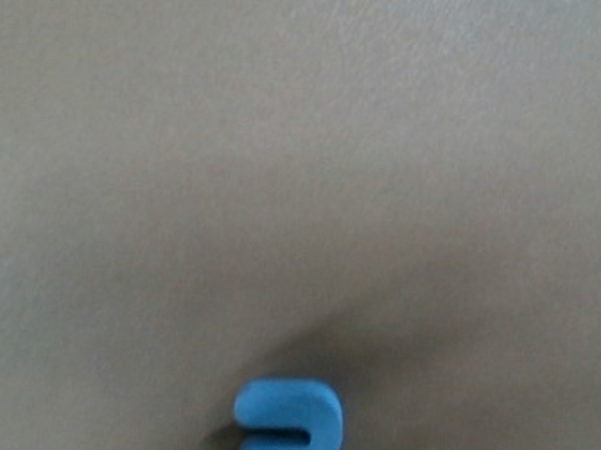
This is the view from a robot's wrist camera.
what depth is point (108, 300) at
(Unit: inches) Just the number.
6.2

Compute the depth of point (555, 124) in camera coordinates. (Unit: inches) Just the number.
5.7

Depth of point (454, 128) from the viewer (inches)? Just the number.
5.8

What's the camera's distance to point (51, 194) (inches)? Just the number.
6.1

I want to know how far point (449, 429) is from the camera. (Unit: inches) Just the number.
6.2

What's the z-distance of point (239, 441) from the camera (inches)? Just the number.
6.3

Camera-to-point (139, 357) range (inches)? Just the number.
6.3

